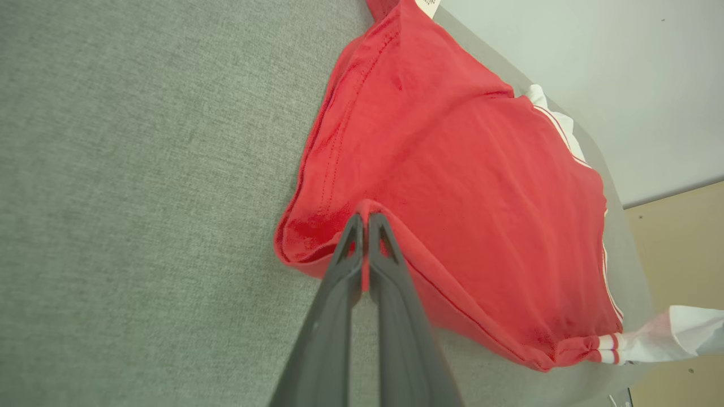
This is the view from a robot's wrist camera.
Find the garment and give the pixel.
452,158

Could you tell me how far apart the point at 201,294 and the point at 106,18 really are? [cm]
around 15.1 cm

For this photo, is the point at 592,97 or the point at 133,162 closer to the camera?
the point at 133,162

